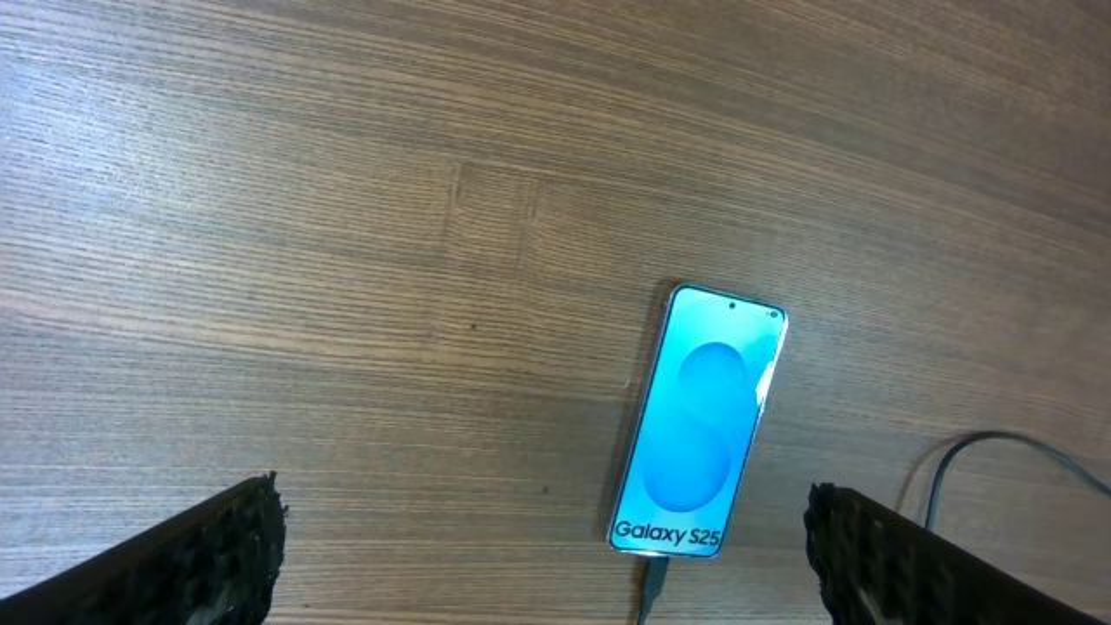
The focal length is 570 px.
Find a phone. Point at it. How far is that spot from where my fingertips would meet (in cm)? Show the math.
Where the fingertips would meet: at (550, 513), depth ≈ 9.5 cm
Phone: at (723, 332), depth ≈ 29.4 cm
Ahead = object depth − fingertip depth = 29.4 − 9.5 = 19.9 cm
Right of the fingertips ≈ 8.8 cm
Down from the fingertips ≈ -2.4 cm
Distance = √(ahead² + right² + down²) = √(19.9² + 8.8² + (-2.4)²) = 21.9 cm
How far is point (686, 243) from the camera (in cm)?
29.1
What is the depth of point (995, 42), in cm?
32.4
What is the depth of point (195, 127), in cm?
22.7
